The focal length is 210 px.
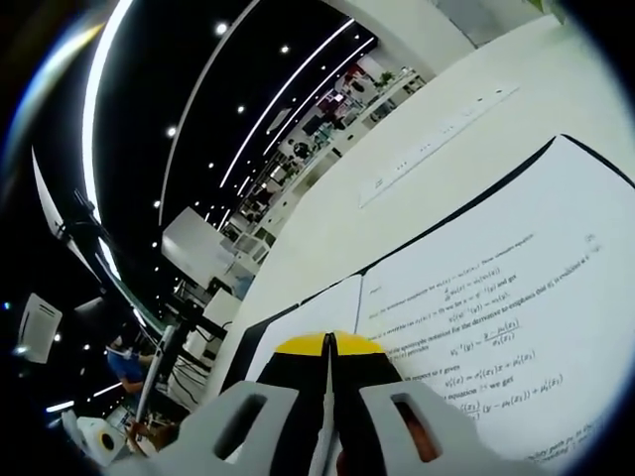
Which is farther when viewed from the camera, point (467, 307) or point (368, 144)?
point (368, 144)

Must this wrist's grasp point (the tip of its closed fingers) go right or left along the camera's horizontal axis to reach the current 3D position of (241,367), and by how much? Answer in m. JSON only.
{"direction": "left", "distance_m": 0.132}

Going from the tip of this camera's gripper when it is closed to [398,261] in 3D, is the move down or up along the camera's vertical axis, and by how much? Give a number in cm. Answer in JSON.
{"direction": "up", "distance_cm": 4.9}

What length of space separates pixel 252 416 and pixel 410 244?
157mm

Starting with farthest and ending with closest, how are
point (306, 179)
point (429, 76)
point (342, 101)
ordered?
point (342, 101)
point (306, 179)
point (429, 76)

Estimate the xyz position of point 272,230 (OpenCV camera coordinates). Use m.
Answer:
(-0.726, -0.172, 2.824)

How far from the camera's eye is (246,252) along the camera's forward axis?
3.213m

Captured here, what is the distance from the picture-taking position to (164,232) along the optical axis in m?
3.633

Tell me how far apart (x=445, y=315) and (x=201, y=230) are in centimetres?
493.8

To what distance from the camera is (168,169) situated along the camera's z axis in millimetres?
2584

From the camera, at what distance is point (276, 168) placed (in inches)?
206.51

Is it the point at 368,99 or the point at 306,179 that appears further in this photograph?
the point at 368,99

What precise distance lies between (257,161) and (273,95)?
1921 mm

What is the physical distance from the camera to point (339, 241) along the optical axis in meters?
0.282

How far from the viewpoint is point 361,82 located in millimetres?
3214

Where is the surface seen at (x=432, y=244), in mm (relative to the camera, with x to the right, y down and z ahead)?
(70, 1, 126)

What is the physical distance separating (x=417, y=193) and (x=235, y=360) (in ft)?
1.225

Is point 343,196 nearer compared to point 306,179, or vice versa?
point 343,196

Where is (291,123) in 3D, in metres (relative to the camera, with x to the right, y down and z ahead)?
(-0.960, -3.384, 5.203)

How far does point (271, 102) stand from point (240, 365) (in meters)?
5.357

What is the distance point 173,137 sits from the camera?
2.168m

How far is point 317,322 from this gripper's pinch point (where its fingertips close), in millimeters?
59

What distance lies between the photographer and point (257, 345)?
0.271m

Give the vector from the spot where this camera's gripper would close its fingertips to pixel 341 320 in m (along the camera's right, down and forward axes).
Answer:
(0.009, -0.001, 0.030)

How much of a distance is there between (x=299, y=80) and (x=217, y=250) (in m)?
5.126

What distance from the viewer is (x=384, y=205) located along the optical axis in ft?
0.801

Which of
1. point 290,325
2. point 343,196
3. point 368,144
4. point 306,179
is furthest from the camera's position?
point 306,179
